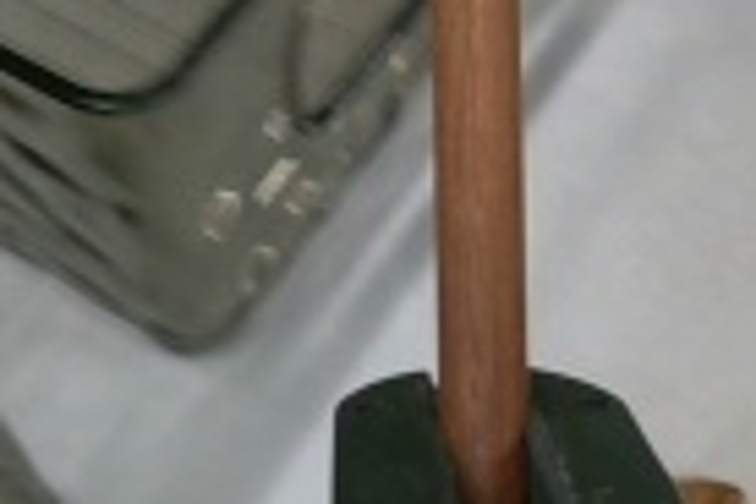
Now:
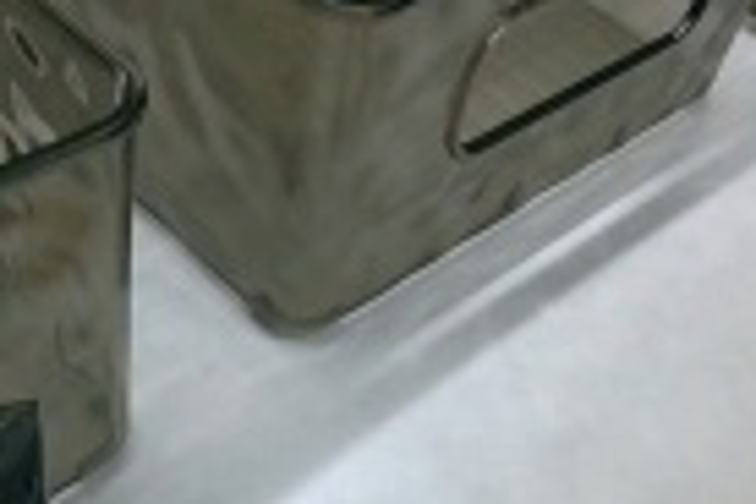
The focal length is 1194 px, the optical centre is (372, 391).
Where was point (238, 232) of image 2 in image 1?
[114, 276]
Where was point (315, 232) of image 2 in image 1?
[187, 272]
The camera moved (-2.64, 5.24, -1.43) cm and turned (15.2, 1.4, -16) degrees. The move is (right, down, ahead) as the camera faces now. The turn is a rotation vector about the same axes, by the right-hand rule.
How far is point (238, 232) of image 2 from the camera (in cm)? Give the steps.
In image 1: (114, 276)
Lens distortion: small
With the camera's turn undone = (114, 276) rotated by (-15.2, -1.4, 16) degrees = (81, 519)
Parallax in y = 519 - 232 = 287 px
Pixels from centre = 519 - 391 = 128 px
Depth = (focal length * move down - pixels from centre * move ahead) / parallax = (1194 * 5.24 - 128 * (-1.43)) / 287 = (6256.56 - (-183.04)) / 287 = 6439.6 / 287 = 22.4 cm
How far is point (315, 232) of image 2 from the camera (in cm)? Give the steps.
In image 1: (187, 272)
Lens distortion: small
With the camera's turn undone = (187, 272) rotated by (-15.2, -1.4, 16) degrees = (153, 536)
Parallax in y = 536 - 232 = 304 px
Pixels from centre = 536 - 391 = 145 px
Depth = (focal length * move down - pixels from centre * move ahead) / parallax = (1194 * 5.24 - 145 * (-1.43)) / 304 = (6256.56 - (-207.35)) / 304 = 6463.91 / 304 = 21.3 cm
